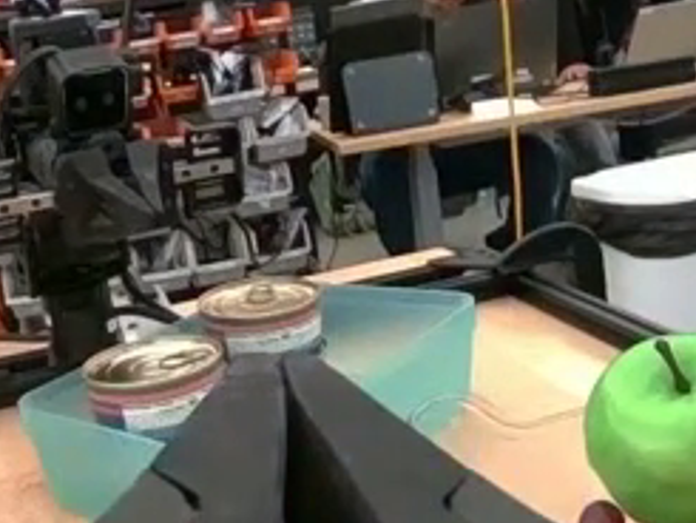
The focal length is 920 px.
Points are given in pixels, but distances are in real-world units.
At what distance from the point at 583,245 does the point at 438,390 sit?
304 mm

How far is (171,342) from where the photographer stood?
0.553m

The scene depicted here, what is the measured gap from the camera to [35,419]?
527 millimetres

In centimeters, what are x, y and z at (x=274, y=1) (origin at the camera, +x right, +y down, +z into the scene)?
(-19.0, -64.9, 229.1)

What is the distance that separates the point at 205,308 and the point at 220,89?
164.8 cm

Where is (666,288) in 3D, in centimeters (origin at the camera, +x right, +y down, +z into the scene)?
(67.7, 5.7, 216.3)

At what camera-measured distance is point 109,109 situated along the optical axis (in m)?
0.575

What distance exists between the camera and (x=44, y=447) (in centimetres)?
53.3

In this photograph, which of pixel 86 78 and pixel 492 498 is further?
pixel 86 78

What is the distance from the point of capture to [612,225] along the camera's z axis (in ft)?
7.036

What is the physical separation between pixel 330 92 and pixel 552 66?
67.1cm

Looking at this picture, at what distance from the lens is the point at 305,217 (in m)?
2.411

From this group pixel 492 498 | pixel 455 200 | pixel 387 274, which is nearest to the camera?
pixel 492 498

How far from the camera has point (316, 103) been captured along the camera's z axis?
242.5cm

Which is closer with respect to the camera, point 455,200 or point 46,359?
point 46,359

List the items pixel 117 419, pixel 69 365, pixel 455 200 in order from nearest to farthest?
1. pixel 117 419
2. pixel 69 365
3. pixel 455 200

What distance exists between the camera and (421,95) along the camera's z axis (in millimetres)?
2362

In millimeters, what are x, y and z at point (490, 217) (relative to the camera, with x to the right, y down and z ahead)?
(418, -137, 2952)

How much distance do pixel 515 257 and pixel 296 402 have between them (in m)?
0.742

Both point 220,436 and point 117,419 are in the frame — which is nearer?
point 220,436

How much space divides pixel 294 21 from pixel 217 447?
240.3 centimetres

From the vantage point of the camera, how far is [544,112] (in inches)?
93.18

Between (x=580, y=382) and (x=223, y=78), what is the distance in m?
1.675
